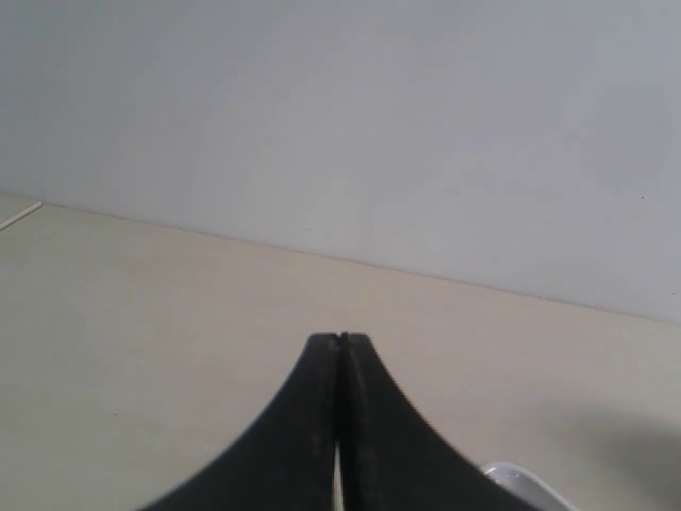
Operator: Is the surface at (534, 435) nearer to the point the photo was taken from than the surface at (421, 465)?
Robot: no
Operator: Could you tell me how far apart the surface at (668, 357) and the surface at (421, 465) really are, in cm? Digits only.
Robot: 69.0
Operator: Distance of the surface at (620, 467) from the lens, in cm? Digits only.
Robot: 43.7
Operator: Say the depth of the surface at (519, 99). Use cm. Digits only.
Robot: 60.1
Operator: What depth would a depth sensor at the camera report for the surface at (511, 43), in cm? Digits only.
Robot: 57.5
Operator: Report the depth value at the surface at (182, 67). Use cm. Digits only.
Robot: 60.8
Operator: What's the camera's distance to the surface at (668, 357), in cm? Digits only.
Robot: 63.1
